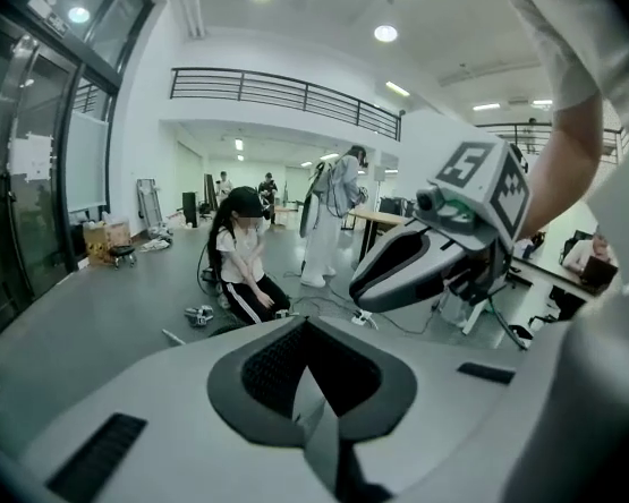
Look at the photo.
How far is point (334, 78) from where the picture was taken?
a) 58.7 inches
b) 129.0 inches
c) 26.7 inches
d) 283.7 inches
b) 129.0 inches
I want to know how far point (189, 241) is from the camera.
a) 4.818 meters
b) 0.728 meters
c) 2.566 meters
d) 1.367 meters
c) 2.566 meters
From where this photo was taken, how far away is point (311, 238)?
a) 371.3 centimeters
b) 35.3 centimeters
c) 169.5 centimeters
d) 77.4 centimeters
c) 169.5 centimeters
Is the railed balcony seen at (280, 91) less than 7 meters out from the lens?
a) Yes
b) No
a) Yes
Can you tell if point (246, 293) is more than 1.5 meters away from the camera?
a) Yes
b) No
b) No
